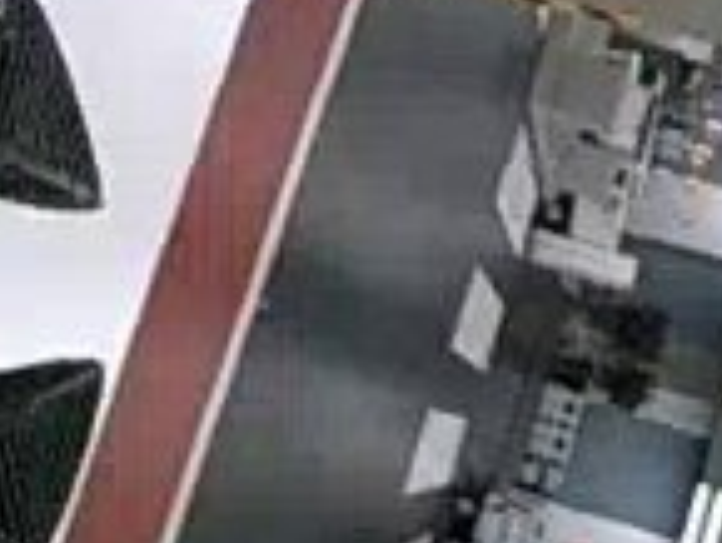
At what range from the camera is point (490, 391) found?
9.12 m

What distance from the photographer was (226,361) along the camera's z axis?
303.4cm

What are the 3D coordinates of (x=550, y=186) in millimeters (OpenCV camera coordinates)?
(1545, -682, 8640)

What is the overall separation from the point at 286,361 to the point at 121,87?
320.3 centimetres

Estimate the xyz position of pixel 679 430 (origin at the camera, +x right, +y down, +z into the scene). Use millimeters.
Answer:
(4102, 2045, 13508)

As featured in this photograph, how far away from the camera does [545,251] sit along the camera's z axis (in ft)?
29.59

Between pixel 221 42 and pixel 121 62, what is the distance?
2.92 inches

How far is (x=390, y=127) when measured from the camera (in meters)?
3.92

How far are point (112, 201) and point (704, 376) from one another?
13.83m

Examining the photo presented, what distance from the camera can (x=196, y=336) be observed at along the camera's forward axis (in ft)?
9.18

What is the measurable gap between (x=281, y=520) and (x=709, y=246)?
10721 mm

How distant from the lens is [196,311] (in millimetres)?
2755

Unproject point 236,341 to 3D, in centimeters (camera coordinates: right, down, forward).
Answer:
(-33.7, 19.5, 307.1)

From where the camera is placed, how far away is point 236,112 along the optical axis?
2617 millimetres

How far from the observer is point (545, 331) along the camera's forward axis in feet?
39.50

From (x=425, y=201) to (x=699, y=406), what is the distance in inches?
386.91

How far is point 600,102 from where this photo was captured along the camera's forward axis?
670.7cm
